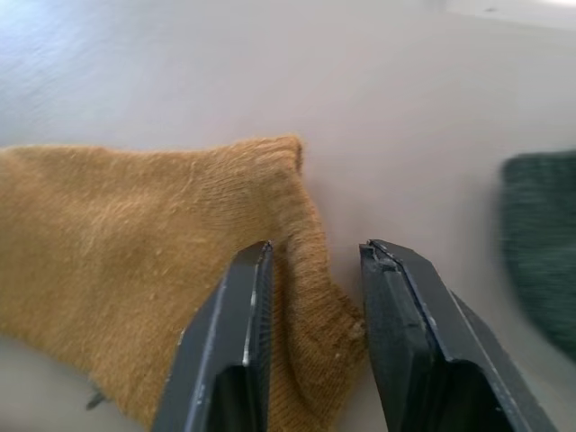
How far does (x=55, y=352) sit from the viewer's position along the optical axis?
0.335ft

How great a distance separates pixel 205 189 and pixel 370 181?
0.176ft

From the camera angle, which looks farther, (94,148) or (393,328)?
(94,148)

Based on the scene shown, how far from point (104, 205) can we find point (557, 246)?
136mm

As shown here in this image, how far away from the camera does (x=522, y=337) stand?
0.090 metres

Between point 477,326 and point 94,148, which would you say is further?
point 94,148

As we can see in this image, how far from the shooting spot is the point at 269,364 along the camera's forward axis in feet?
0.234

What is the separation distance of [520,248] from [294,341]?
0.223 ft

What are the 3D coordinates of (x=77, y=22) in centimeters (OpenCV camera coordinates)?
(-12.5, -11.7, 21.3)

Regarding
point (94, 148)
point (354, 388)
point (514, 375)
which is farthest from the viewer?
point (94, 148)

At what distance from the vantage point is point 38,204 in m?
0.120

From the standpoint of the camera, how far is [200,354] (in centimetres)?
6.1

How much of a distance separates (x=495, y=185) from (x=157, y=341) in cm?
10.9

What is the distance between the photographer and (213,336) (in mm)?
63

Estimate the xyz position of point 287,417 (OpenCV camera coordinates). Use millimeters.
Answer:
(1, 48, 83)

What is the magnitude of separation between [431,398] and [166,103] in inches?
5.96

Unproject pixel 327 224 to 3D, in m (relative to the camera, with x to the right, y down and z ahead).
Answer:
(0.014, 0.003, 0.113)

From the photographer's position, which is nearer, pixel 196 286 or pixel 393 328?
pixel 393 328

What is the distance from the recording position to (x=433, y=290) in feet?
0.227

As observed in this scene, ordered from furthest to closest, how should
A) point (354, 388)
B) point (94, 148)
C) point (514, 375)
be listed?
point (94, 148) > point (354, 388) > point (514, 375)

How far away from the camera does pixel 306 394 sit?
0.277 feet

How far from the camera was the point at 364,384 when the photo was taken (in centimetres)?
8.7

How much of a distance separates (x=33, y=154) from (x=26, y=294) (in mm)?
51
